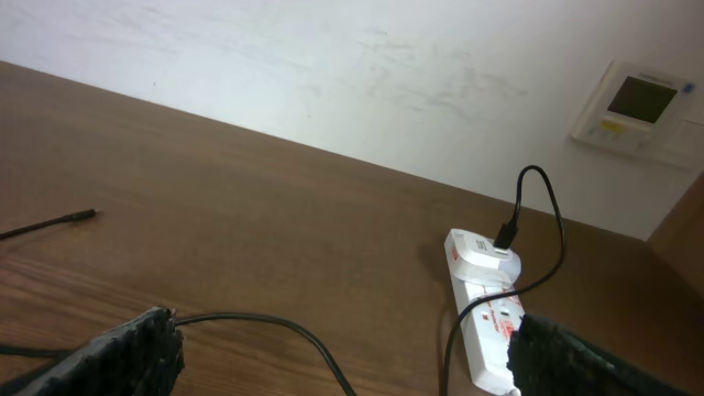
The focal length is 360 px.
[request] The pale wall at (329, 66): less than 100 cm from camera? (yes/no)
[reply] yes
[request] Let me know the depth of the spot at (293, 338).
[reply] 28.6 cm
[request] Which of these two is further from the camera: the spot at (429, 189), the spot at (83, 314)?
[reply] the spot at (429, 189)
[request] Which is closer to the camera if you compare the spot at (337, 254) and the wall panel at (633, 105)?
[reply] the spot at (337, 254)
